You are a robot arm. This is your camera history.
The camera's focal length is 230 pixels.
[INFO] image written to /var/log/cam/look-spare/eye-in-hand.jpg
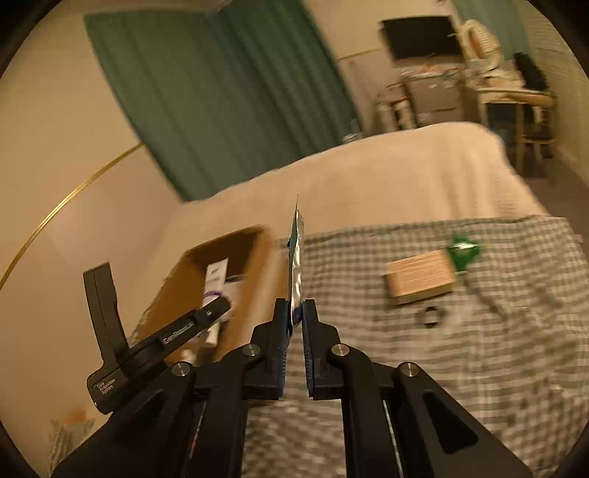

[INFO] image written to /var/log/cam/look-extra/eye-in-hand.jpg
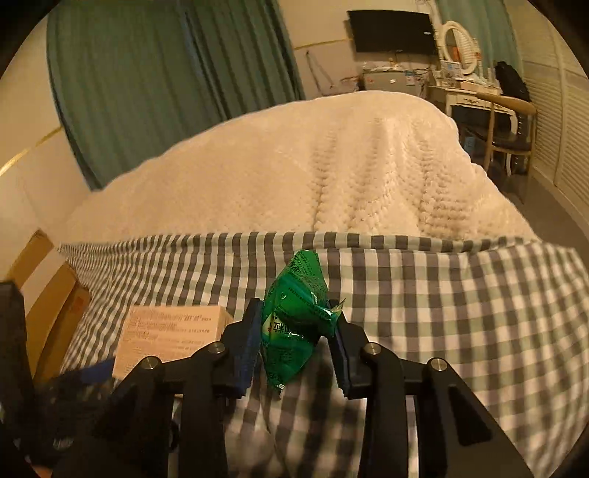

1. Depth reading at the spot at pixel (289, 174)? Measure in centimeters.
25.8 cm
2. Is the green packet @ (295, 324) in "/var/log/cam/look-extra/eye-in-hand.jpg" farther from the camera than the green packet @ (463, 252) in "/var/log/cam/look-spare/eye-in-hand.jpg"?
no
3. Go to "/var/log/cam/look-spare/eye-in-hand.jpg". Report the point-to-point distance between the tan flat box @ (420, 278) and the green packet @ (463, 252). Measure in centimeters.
9.3 cm
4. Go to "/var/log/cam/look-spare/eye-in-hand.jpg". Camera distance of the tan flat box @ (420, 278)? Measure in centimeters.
30.1 cm
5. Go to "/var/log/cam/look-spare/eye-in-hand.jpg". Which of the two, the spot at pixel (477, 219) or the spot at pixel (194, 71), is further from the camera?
the spot at pixel (194, 71)
